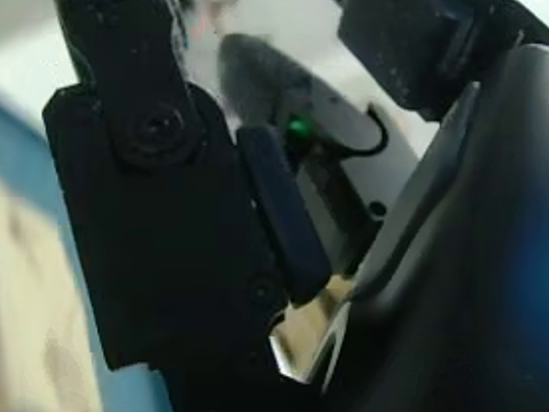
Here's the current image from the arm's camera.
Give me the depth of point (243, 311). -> 7.3cm or so.
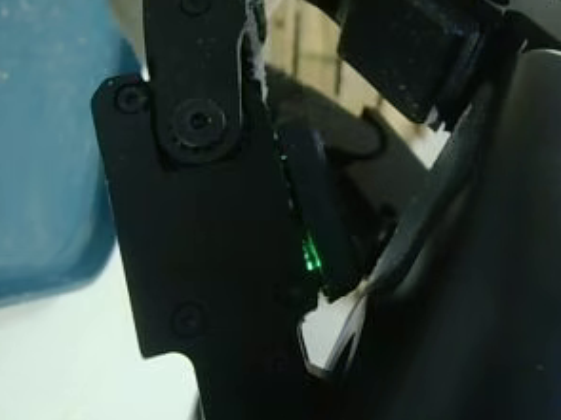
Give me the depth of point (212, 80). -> 7.8cm or so.
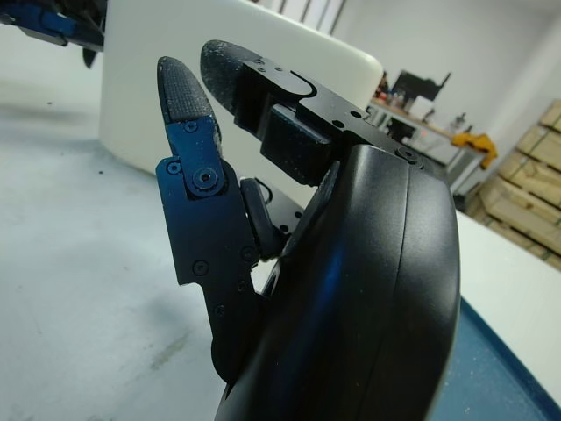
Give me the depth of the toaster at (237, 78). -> 9.1cm or so.
